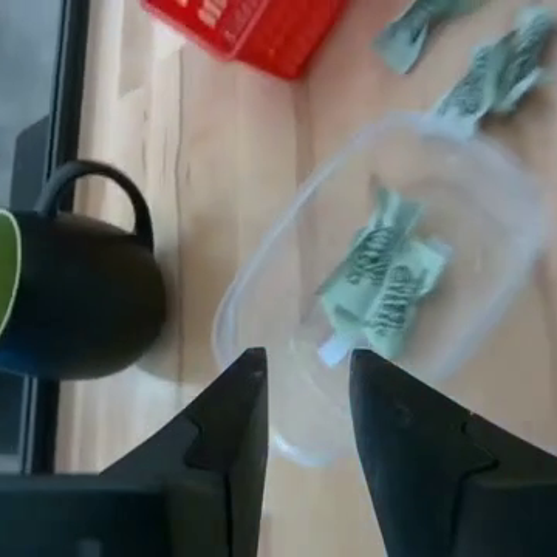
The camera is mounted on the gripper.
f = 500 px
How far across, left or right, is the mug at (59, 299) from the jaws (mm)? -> Left 118 mm.
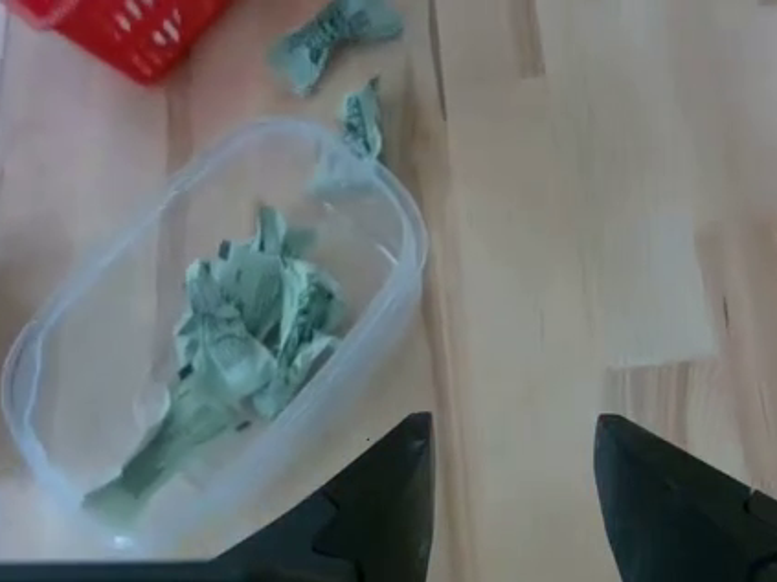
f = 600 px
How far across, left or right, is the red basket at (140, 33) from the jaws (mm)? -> Left 152 mm.
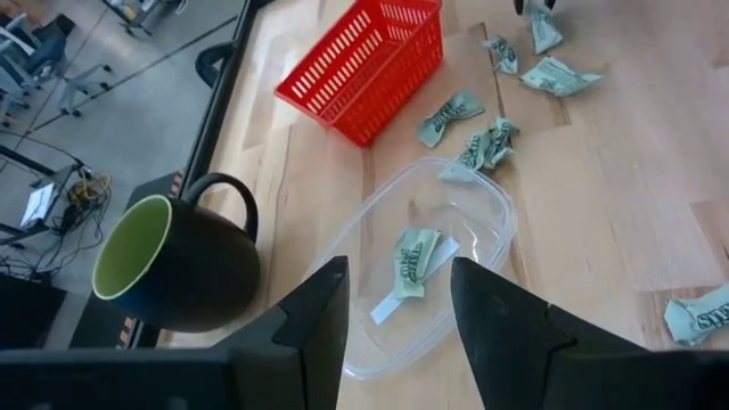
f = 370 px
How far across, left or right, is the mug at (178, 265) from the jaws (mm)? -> Left 146 mm.
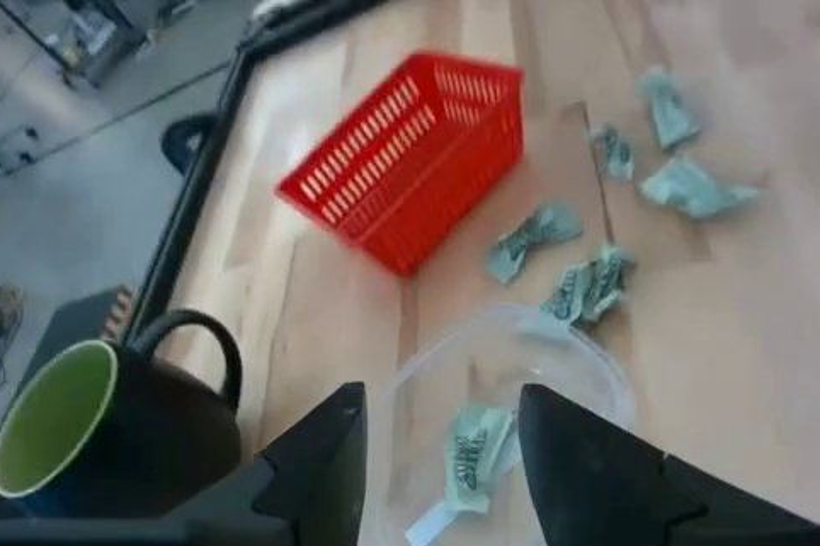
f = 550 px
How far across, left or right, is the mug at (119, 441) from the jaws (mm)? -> Left 141 mm.
